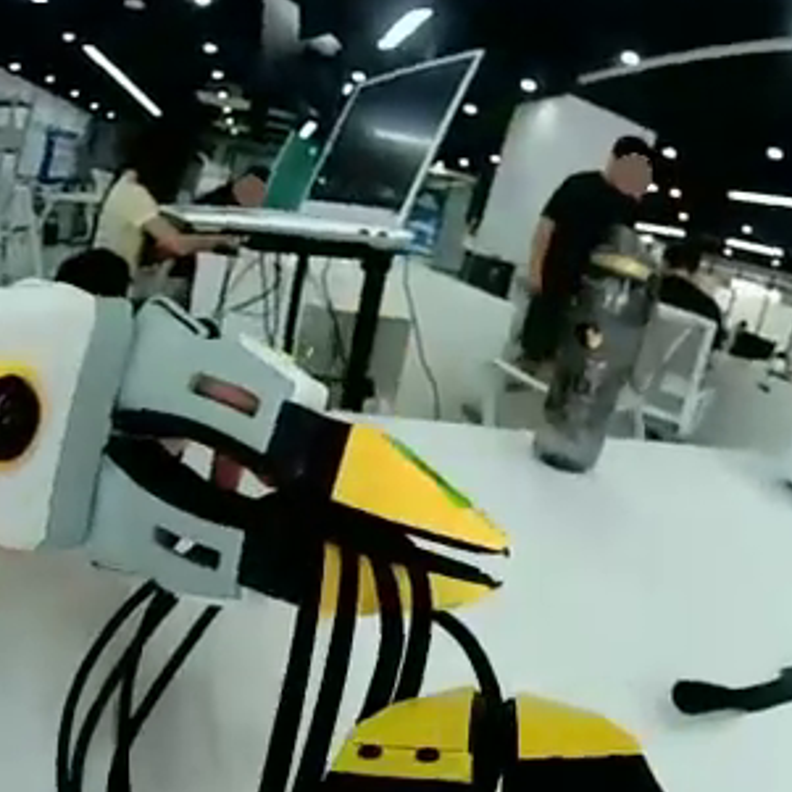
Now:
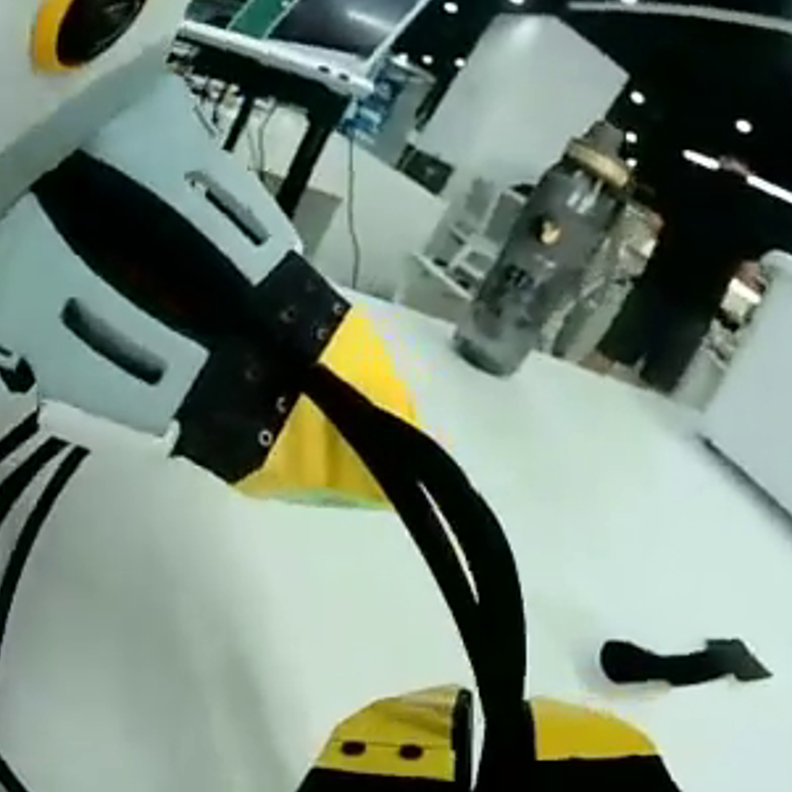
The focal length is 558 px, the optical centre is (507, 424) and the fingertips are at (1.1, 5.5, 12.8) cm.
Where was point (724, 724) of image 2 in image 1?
out of view
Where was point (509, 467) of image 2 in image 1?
[591, 551]
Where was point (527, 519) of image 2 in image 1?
[608, 593]
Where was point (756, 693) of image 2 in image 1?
out of view
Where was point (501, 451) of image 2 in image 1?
[582, 538]
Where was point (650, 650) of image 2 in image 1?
[723, 685]
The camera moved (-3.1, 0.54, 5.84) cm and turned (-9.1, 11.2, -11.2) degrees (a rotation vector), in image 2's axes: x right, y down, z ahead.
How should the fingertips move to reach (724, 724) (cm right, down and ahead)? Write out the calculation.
Match in image 1: out of view, so can't triangulate
Depth ≈ 22.5 cm
Right of the camera ≈ 10.4 cm
Down from the camera ≈ 14.4 cm
From the fingertips = (right, down, depth) − fingertips = (10.4, 14.4, 22.5) − (1.1, 5.5, 12.8) = (9.3, 8.9, 9.7) cm
Would the fingertips close on that exact spot? no
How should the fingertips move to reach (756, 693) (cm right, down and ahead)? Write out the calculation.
Match in image 1: out of view, so can't triangulate
Depth ≈ 26.0 cm
Right of the camera ≈ 13.7 cm
Down from the camera ≈ 14.8 cm
From the fingertips = (right, down, depth) − fingertips = (13.7, 14.8, 26.0) − (1.1, 5.5, 12.8) = (12.6, 9.3, 13.2) cm
Would the fingertips close on that exact spot? no
